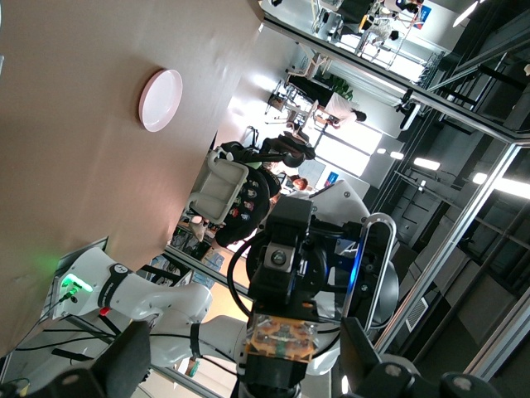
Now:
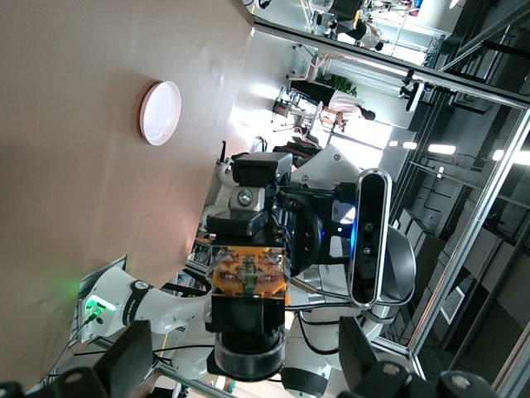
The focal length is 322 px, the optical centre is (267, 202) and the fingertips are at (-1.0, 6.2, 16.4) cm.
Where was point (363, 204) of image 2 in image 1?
[368, 248]
